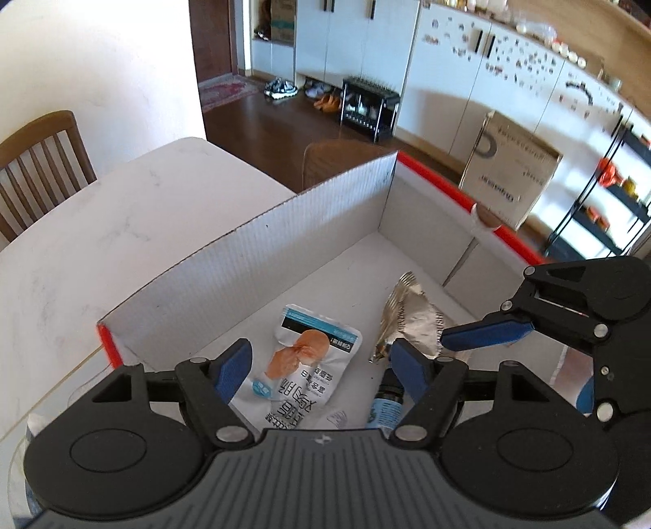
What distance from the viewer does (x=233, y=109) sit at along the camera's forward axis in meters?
2.065

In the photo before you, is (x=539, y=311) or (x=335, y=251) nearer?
(x=539, y=311)

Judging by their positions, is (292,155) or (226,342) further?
(292,155)

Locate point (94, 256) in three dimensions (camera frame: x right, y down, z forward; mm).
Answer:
(-282, -17, 300)

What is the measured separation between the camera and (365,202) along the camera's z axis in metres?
0.285

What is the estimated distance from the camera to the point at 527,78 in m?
1.024

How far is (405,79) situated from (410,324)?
184.0 cm

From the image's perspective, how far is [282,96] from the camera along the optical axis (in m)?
2.163

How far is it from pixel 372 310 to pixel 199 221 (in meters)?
0.226

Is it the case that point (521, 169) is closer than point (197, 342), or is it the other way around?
point (197, 342)

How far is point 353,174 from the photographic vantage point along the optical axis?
0.789 ft

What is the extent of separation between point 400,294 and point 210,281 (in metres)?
0.159

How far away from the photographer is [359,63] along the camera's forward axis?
1687mm

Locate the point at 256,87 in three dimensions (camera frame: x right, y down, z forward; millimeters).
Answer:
(-583, -1619, 2294)

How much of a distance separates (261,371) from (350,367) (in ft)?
0.251

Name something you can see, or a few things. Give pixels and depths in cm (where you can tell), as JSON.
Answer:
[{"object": "silver foil bag", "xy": [410, 318], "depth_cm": 24.0}, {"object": "pale desk", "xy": [81, 244], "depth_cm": 30.9}, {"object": "wooden chair", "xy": [39, 163]}, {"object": "small brown bottle", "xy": [386, 401], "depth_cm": 21.5}, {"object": "white carton", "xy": [261, 261], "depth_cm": 23.3}, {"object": "chicken pouch", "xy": [303, 366], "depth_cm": 23.7}]

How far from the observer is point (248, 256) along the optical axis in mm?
218

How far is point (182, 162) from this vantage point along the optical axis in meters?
0.410
